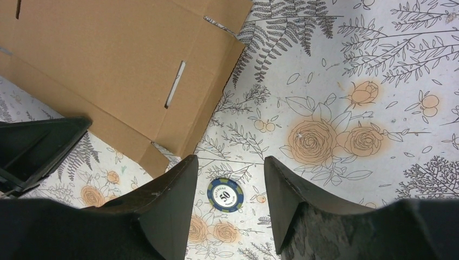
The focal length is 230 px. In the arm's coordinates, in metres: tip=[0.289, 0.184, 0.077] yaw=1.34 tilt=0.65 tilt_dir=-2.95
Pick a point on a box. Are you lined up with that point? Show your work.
Box: pixel (94, 54)
Going straight down, the gripper lands at: (255, 130)
Error right in the picture ≈ -0.167 m
Error up in the picture ≈ 0.071 m
Picture right, in the arm's axes = (cos(yaw), sin(yaw)) = (cos(1.34), sin(1.34)) = (0.229, 0.973)
Picture up, in the arm's axes = (-sin(yaw), cos(yaw)) = (-0.973, 0.229)
Move = error right × picture right + error up × picture up = -0.167 × (0.229, 0.973) + 0.071 × (-0.973, 0.229) = (-0.107, -0.146) m
New position = tip + move = (0.289, 0.184) + (-0.107, -0.146) = (0.182, 0.038) m
Length of the move = √((-0.107)² + (-0.146)²) = 0.181 m
Lined up (within 0.02 m)? 0.181 ≥ 0.02, so no
